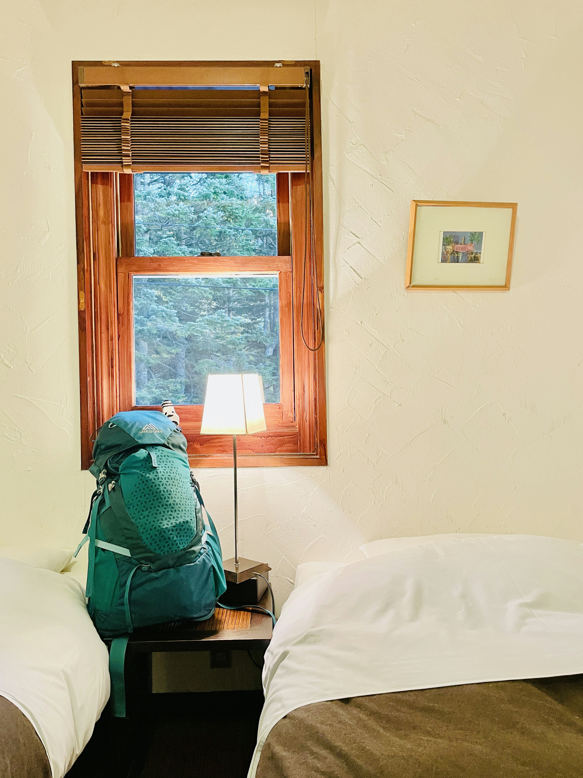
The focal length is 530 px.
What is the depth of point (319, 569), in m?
1.584
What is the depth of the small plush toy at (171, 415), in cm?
165.1
